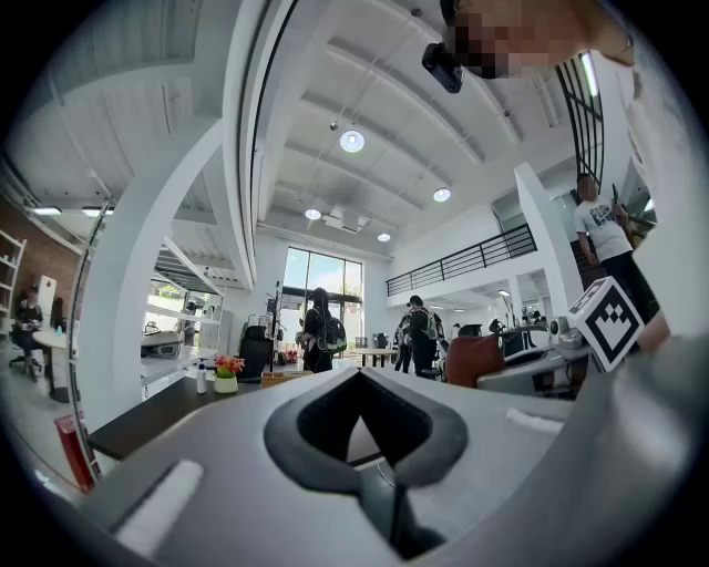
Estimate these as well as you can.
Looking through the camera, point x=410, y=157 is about 12.2ft away.
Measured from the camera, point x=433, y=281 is 17.8ft away.
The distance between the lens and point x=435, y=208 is 17.5ft.
